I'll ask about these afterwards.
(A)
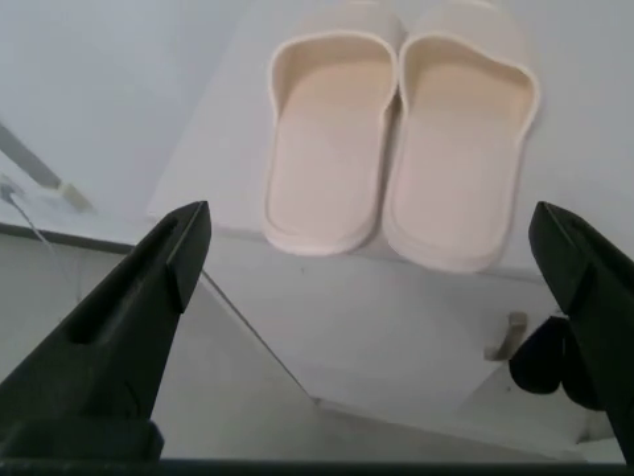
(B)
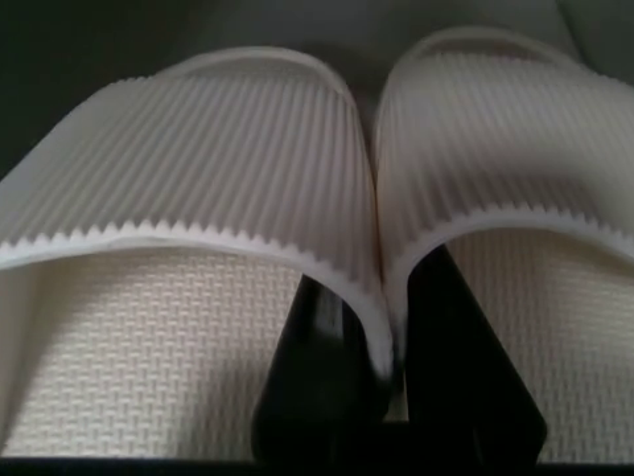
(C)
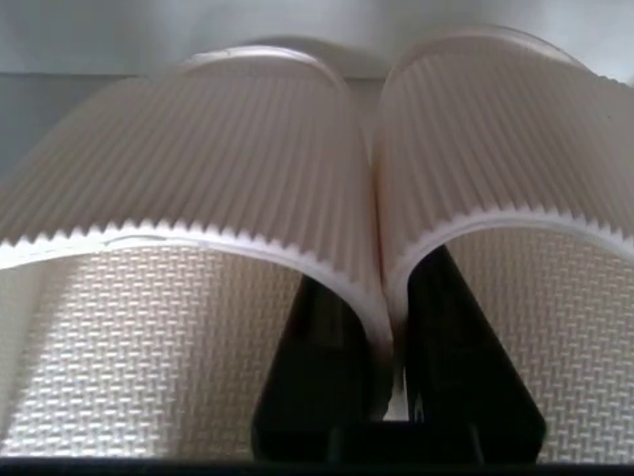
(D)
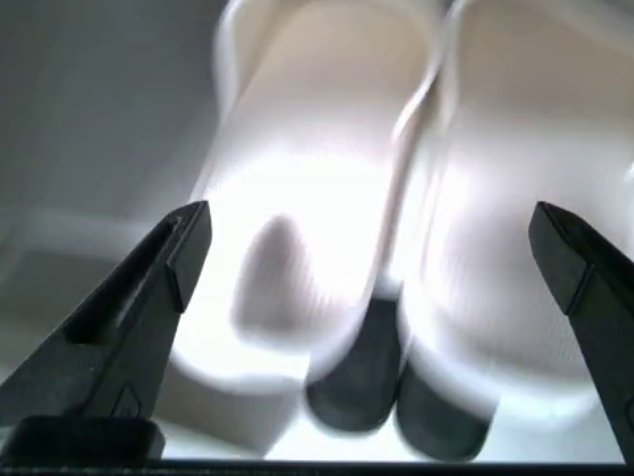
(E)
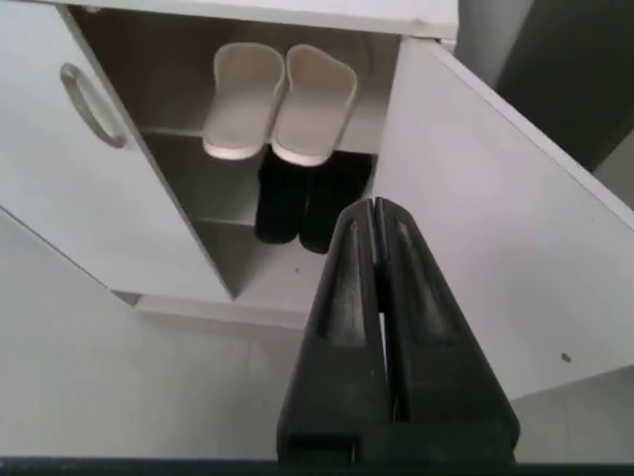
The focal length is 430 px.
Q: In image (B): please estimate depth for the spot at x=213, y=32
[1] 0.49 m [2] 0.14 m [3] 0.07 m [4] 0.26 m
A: 4
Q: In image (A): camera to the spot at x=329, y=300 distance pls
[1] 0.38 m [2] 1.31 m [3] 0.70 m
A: 1
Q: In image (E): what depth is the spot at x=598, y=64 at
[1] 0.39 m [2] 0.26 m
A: 1
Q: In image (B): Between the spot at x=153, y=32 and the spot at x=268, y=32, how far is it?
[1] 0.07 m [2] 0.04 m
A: 1
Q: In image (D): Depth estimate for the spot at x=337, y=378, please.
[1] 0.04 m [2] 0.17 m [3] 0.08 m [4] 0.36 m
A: 4
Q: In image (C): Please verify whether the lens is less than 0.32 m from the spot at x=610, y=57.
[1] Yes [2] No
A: 1
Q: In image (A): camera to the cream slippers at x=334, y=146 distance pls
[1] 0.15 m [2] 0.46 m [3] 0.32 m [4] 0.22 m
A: 3
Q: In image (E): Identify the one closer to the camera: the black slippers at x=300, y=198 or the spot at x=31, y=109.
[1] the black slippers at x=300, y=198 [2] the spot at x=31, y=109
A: 2
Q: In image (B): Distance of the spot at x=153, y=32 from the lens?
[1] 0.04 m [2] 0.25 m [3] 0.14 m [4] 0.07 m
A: 2
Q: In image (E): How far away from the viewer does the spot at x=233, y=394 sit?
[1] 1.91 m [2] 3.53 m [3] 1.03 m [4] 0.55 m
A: 3
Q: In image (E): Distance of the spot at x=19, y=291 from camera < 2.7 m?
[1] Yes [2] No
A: 1
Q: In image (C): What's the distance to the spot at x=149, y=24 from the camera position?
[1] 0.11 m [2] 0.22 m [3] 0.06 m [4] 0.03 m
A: 2
